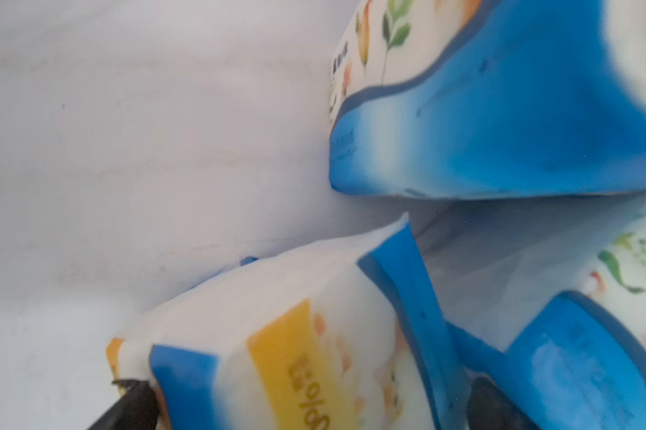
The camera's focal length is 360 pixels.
In this wrist-cam shot, is the neighbour at x=608, y=413 on the left or the right side of the fingers?

right

